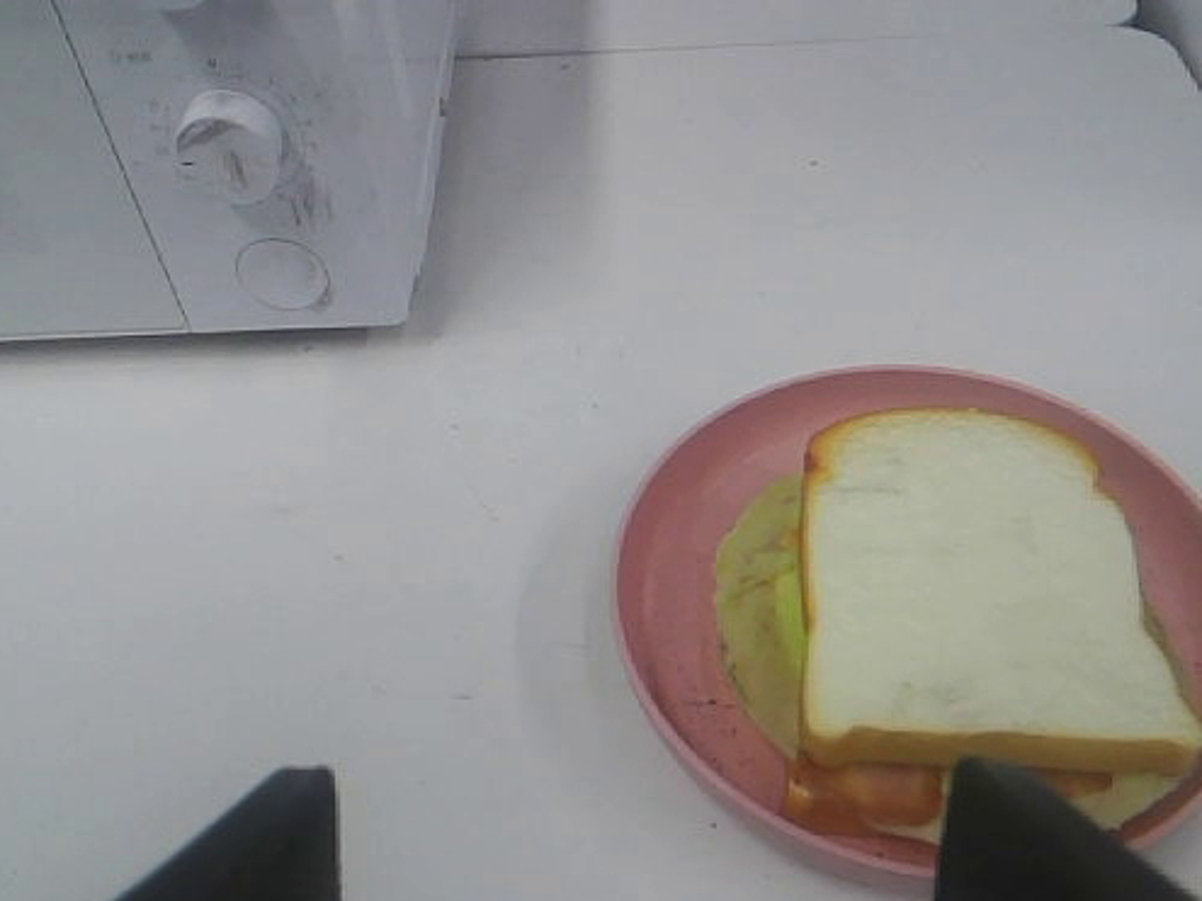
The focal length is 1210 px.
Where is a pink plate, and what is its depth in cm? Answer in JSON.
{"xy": [695, 496], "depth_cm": 45.4}
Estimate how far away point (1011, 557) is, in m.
0.381
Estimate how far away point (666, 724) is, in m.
0.382
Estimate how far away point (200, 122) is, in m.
0.425
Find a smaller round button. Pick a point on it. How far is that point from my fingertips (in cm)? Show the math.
Where the fingertips would meet: at (640, 850), depth ~ 12.0 cm
Smaller round button: at (285, 278), depth ~ 49.7 cm
Ahead = object depth - fingertip depth = 49.7 - 12.0 = 37.7 cm
Right of the fingertips ~ -14.4 cm
Down from the fingertips ~ -13.6 cm
Total distance = sqrt(ahead**2 + right**2 + down**2) = sqrt(37.7**2 + (-14.4)**2 + (-13.6)**2) = 42.6 cm
